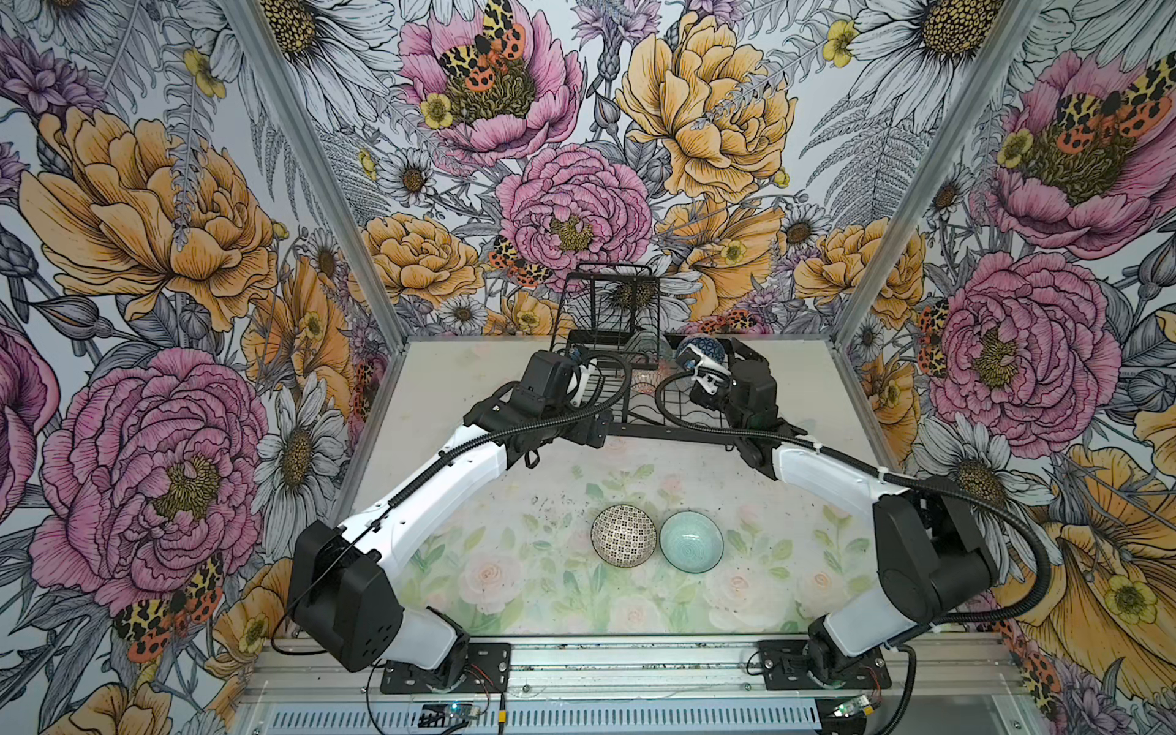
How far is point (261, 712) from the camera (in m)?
0.719
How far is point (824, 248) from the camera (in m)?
1.076
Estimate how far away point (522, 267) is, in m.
1.113
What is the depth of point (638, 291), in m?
1.164
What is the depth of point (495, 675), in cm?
74.2
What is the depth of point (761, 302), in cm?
119.7
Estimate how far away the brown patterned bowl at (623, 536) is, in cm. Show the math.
Physical size ≈ 11.8 cm
Edges: (600, 512), (646, 559)
Apparent size = √((646 - 600)² + (559 - 512)²) = 66 px
Focal length ≈ 470 px
Distance from the camera = focal length × physical size / apparent size = 470 × 11.8 / 66 = 84.0 cm
